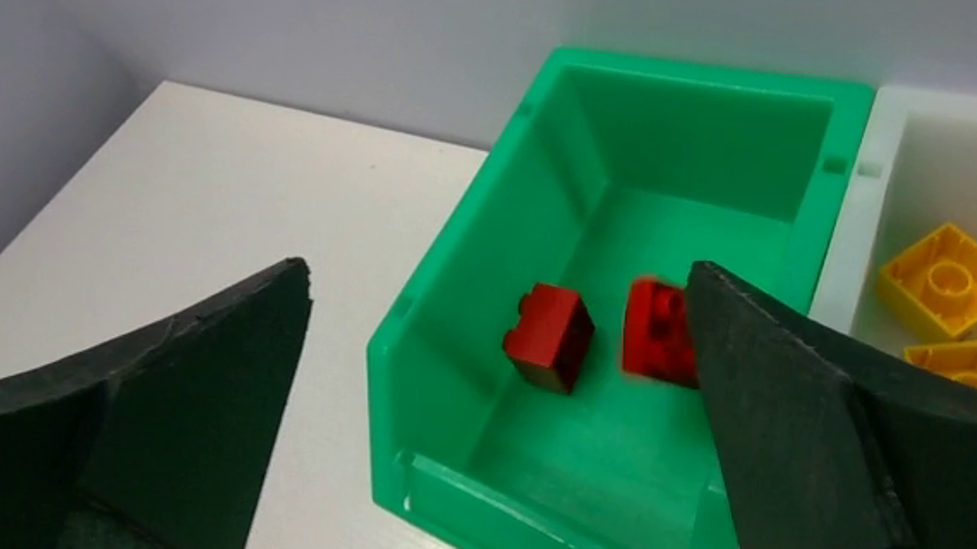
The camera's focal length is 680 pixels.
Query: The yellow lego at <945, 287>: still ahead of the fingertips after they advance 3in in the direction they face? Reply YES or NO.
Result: NO
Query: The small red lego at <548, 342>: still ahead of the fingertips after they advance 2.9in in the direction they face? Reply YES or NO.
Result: NO
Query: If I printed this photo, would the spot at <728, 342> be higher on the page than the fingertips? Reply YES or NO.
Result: NO
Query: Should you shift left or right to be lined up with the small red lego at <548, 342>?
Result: right
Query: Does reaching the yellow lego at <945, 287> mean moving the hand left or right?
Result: right
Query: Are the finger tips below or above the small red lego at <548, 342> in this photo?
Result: above
